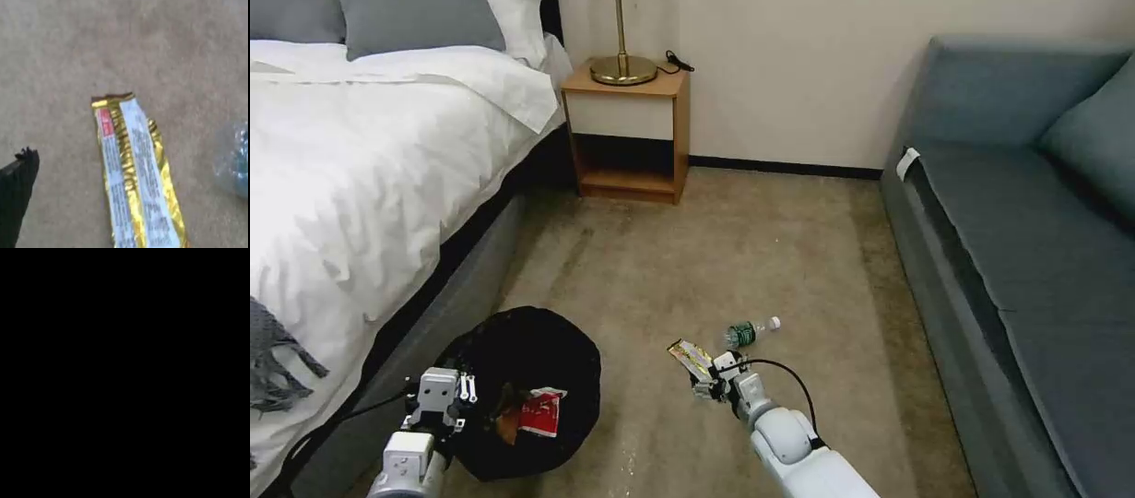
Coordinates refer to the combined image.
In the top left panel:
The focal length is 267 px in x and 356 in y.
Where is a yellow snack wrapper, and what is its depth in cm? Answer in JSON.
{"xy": [144, 215], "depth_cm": 24.1}
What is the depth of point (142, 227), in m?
0.236
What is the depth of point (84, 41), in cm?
35.4
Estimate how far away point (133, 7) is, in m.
0.411
